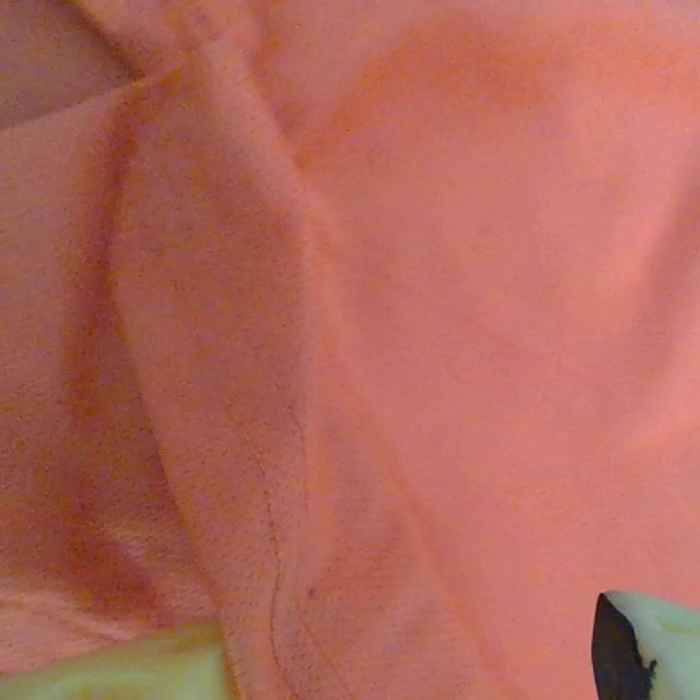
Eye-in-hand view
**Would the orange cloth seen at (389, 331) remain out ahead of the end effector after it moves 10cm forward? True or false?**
False

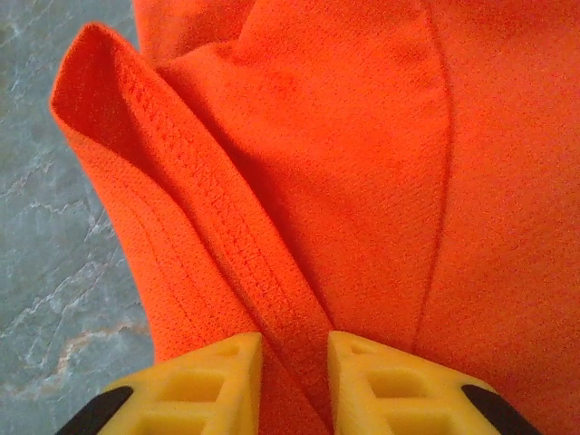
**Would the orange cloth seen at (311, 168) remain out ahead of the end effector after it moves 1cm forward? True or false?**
True

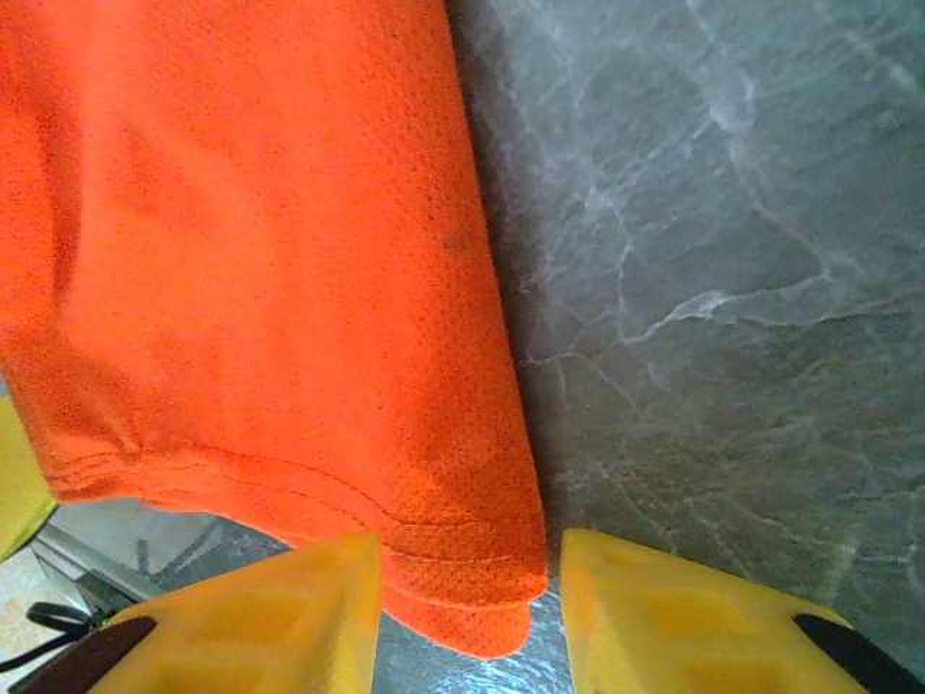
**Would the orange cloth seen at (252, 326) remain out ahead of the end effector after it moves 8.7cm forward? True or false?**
False

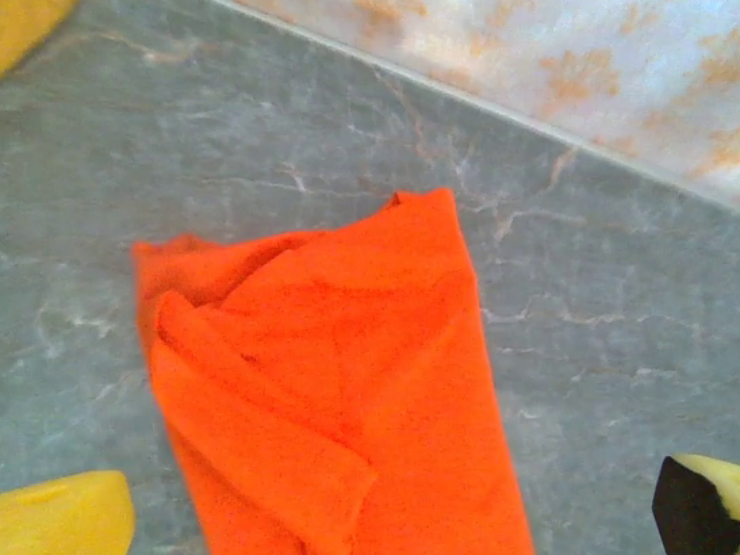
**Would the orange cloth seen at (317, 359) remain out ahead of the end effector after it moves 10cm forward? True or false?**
True

